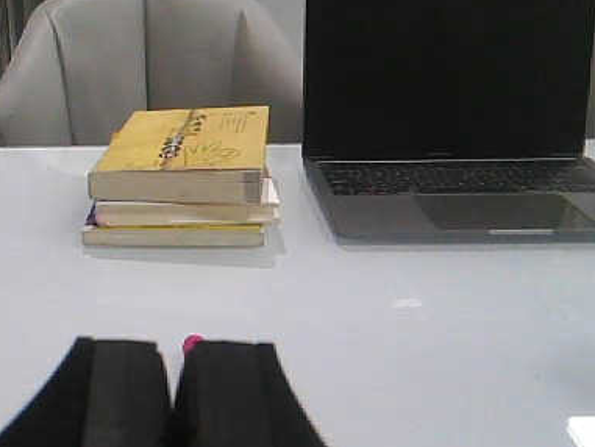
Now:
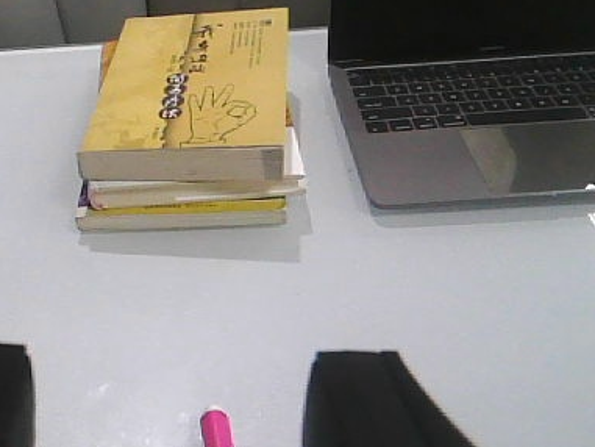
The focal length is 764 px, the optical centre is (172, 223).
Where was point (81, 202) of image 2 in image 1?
[88, 222]
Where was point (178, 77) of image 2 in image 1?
[176, 137]
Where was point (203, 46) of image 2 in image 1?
[198, 124]
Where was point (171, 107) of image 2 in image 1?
[169, 151]
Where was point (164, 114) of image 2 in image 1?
[163, 155]
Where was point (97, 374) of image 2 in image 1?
[94, 326]
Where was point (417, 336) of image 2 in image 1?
[375, 317]
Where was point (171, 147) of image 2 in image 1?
[167, 170]
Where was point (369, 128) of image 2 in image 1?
[335, 193]
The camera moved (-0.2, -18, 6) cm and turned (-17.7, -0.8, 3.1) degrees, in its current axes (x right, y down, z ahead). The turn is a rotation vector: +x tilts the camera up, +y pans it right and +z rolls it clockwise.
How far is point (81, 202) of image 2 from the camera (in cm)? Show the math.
In image 1: (88, 222)
Lens distortion: small
Corrected for the turn = (88, 222) rotated by (17.7, 0.8, -3.1) degrees = (88, -17)
Shift in y = -17 - 202 = -219 px
Pixels from centre = -17 - 223 = -240 px
Depth = (focal length · move down - pixels from centre · move ahead) / shift = (764 · (-18) - (-240) · 6) / (-219) = (-13752 - (-1440)) / (-219) = -12312 / (-219) = 56.2 cm
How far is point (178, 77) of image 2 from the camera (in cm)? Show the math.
In image 1: (176, 137)
Lens distortion: small
Corrected for the turn = (176, 137) rotated by (17.7, 0.8, -3.1) degrees = (176, -119)
Shift in y = -119 - 77 = -196 px
Pixels from centre = -119 - 223 = -342 px
Depth = (focal length · move down - pixels from centre · move ahead) / shift = (764 · (-18) - (-342) · 6) / (-196) = (-13752 - (-2052)) / (-196) = -11700 / (-196) = 59.7 cm
